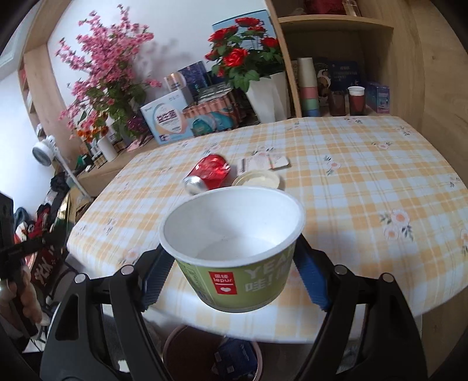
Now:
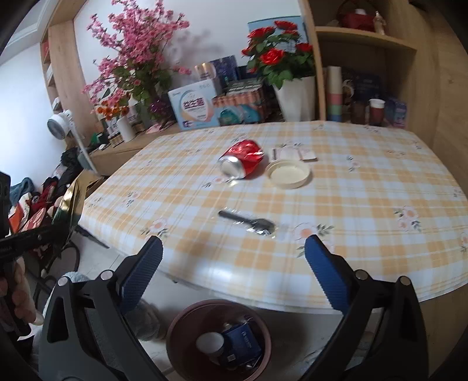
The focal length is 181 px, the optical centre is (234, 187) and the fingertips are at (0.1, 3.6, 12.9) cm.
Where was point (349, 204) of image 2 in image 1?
[326, 217]
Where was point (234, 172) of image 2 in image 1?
[199, 192]
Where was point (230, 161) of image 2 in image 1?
[193, 183]
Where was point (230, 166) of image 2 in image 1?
[195, 187]
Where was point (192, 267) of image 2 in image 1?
[163, 296]
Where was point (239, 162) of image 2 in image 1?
[202, 182]
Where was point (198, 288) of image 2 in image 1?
[171, 316]
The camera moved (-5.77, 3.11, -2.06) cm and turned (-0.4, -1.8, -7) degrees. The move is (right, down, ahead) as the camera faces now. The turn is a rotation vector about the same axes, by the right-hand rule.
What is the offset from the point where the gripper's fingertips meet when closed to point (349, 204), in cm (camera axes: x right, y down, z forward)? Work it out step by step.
Match in image 1: (326, 217)
Lens distortion: significant, but it mostly cancels in the depth
Corrected for the turn = (326, 217) rotated by (0.4, 1.8, 7) degrees = (329, 228)
Shift in y = 228 - 204 = 24 px
Pixels from centre = 228 - 187 = 41 px
Depth = (focal length × move down - pixels from centre × move ahead) / shift = (181 × 3.11 - 41 × (-2.06)) / 24 = (562.91 - (-84.46)) / 24 = 647.37 / 24 = 27.0 cm
Right of the camera ≈ 20.3 cm
Down from the camera ≈ 2.9 cm
From the fingertips = (right, down, depth) - fingertips = (20.3, 2.9, 27.0) - (0.1, 3.6, 12.9) = (20.2, -0.7, 14.1) cm
Would closing now pinch that exact spot? no
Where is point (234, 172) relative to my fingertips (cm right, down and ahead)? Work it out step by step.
Match in image 1: (199, 192)
Lens distortion: small
Corrected for the turn = (199, 192) rotated by (0.4, 1.8, 7) degrees = (205, 187)
Shift in x = 205 - 234 = -29 px
Pixels from centre = 205 - 234 = -29 px
Depth = (focal length × move right - pixels from centre × move ahead) / shift = (181 × (-5.77) - (-29) × (-2.06)) / (-29) = (-1044.37 - 59.74) / (-29) = -1104.11 / (-29) = 38.1 cm
Right of the camera = (x - centre x) × depth / focal length = (234 - 234) × 38.1 / 181 = 0.0 cm
Down from the camera = (y - centre y) × depth / focal length = (172 - 187) × 38.1 / 181 = -3.2 cm
From the fingertips = (right, down, depth) - fingertips = (0.0, -3.2, 38.1) - (0.1, 3.6, 12.9) = (-0.1, -6.8, 25.2) cm
Would closing now pinch that exact spot? no
